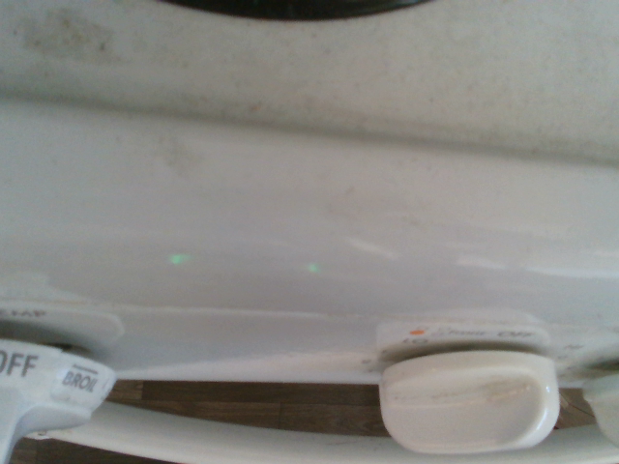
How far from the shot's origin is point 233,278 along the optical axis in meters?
0.115

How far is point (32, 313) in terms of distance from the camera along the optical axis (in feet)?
0.406

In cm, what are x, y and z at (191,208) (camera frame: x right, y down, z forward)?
(-2.0, -0.4, 10.2)

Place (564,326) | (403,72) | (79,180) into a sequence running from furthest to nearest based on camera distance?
(564,326), (403,72), (79,180)

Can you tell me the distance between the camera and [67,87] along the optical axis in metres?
0.106

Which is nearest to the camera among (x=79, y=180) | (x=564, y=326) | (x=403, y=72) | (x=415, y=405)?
(x=79, y=180)

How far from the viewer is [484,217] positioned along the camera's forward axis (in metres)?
0.111

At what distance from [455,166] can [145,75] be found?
0.060 meters

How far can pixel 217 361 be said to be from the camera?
0.167m

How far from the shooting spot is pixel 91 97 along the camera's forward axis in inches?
4.19

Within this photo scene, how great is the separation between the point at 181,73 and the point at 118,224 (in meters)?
0.031

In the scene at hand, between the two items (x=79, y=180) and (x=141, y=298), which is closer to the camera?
(x=79, y=180)

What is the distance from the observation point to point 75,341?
5.59 inches

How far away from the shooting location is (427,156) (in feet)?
0.357

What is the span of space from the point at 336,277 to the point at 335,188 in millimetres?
20

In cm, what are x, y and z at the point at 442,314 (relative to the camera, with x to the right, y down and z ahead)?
(3.1, 1.9, 13.5)

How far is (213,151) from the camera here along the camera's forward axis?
0.100 metres

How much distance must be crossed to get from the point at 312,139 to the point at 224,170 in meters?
0.017

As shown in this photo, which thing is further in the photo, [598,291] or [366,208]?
[598,291]

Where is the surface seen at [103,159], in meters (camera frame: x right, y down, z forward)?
(-0.034, -0.012, 0.097)

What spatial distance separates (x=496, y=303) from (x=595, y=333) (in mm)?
41

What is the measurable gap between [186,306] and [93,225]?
3.1 cm

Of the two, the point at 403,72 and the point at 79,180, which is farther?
the point at 403,72
